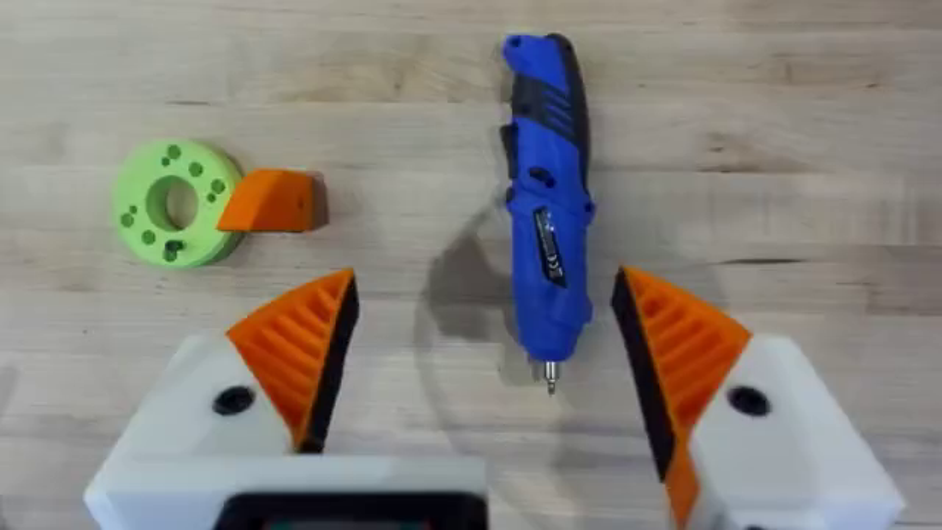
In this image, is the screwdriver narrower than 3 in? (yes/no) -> Yes
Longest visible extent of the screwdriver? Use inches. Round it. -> 8 in, roughly.
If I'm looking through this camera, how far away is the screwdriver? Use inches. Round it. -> The camera is 13 in from the screwdriver.
